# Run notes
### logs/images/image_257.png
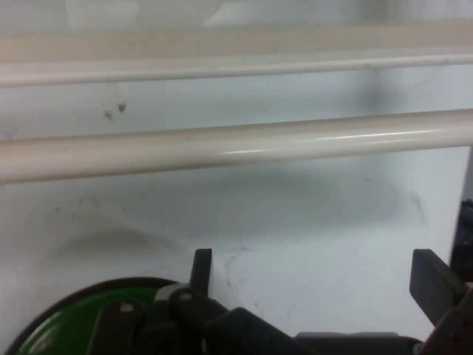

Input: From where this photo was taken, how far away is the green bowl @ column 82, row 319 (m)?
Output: Approximately 0.265 m.
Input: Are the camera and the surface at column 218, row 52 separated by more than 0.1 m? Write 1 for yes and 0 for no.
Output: 1
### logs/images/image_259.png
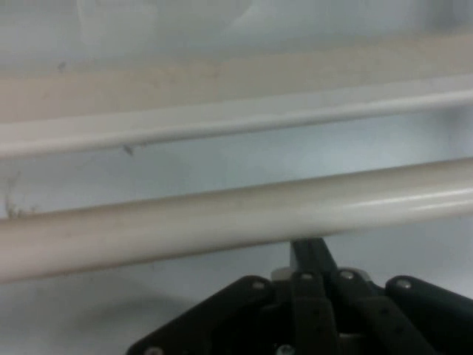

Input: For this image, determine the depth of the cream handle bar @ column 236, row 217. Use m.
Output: It's 0.156 m away.
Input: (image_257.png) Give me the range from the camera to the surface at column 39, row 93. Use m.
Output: 0.349 m.
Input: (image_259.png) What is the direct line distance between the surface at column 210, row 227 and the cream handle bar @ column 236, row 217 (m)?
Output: approx 0.010 m
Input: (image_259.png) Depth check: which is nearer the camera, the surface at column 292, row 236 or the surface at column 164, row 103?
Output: The surface at column 164, row 103 is closer to the camera.
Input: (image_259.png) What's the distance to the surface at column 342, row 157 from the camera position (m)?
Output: It's roughly 0.297 m from the lens.
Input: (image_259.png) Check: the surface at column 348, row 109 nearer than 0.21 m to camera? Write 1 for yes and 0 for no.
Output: 1
